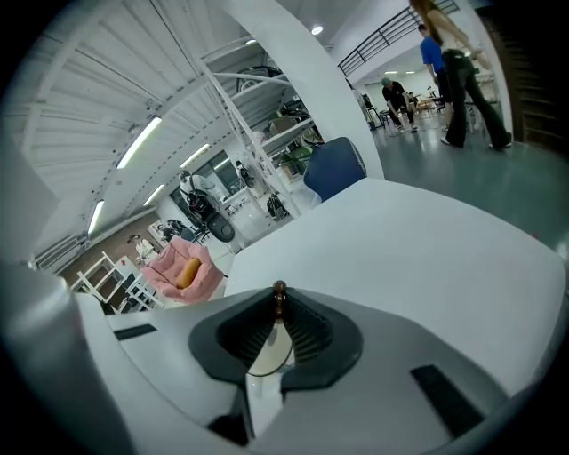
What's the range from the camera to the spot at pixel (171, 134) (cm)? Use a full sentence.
The spot at pixel (171, 134) has a depth from the camera of 234.3 centimeters.

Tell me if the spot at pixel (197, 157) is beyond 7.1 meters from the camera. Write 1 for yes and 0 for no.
0

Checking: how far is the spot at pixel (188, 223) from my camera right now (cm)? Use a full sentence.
The depth of the spot at pixel (188, 223) is 457.3 centimeters.

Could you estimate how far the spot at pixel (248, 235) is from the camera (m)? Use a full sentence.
Looking through the camera, the spot at pixel (248, 235) is about 2.631 meters away.

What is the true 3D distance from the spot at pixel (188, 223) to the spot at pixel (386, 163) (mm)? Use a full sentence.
The actual distance between the spot at pixel (188, 223) and the spot at pixel (386, 163) is close to 6070 millimeters.

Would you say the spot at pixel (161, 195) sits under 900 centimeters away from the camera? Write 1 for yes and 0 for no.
1

